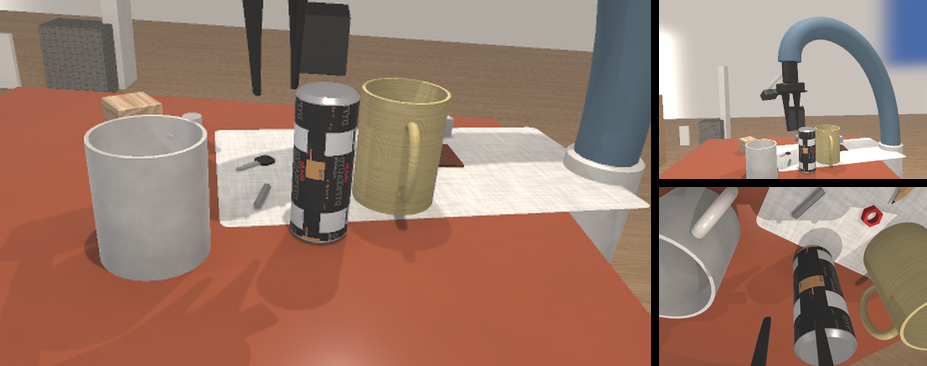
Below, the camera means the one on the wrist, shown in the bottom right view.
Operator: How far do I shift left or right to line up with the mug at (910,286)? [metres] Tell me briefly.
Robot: 0.103 m to the right, approximately.
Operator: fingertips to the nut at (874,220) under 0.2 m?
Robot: yep
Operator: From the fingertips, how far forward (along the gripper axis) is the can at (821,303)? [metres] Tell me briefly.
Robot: 0.024 m more.
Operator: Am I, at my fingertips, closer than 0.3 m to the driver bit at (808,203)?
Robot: yep
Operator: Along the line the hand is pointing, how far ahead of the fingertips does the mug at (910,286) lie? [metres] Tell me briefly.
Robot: Roughly 0.035 m.
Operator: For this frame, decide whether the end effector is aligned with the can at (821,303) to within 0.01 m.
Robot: nope
